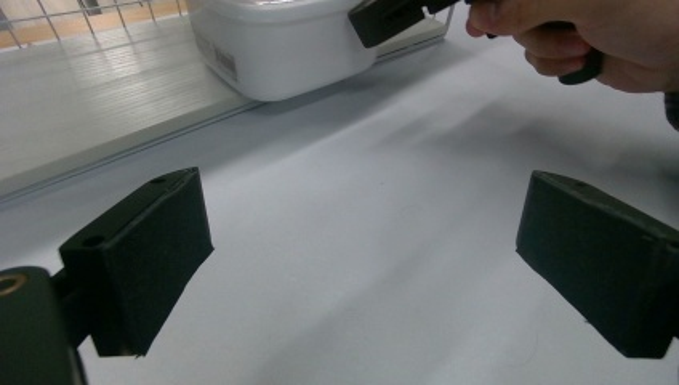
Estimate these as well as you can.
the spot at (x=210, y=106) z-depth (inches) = 9.0
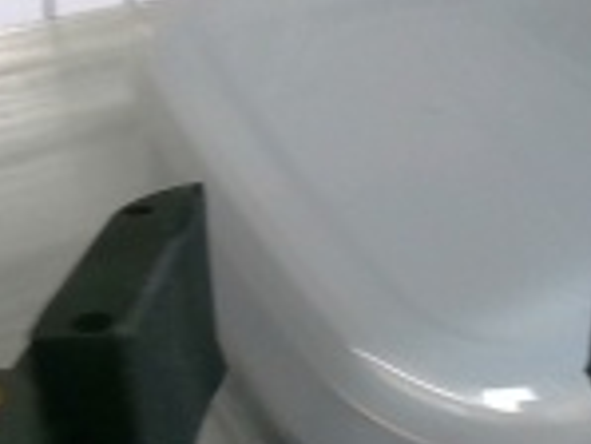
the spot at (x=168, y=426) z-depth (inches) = 3.5
